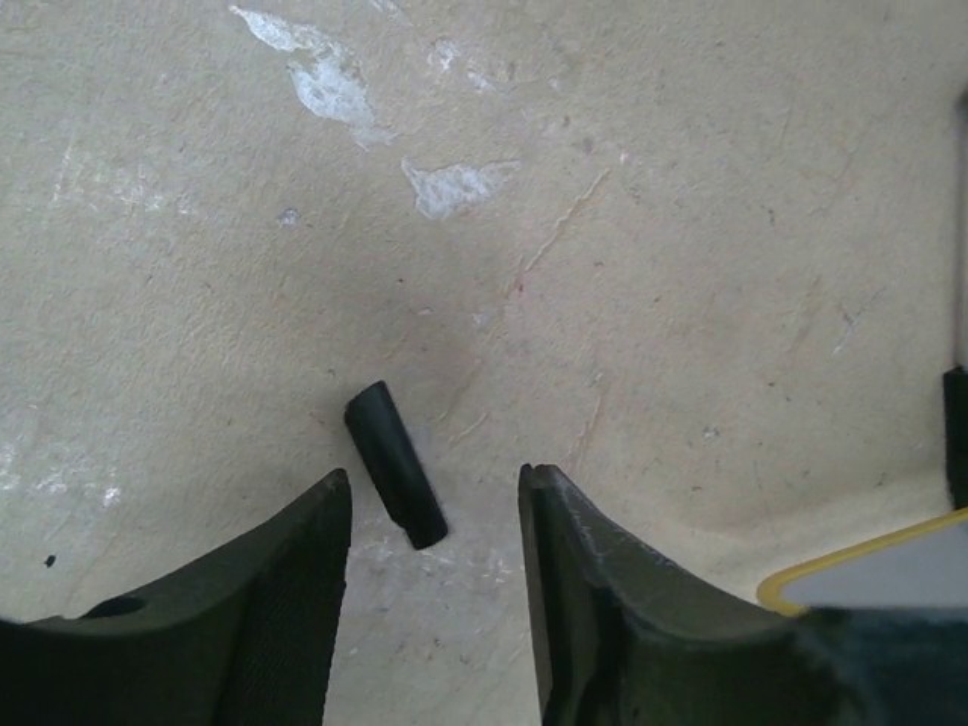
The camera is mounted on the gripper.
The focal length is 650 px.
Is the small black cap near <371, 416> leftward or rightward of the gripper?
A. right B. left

B. left

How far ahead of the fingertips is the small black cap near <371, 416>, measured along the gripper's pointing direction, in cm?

2.0cm

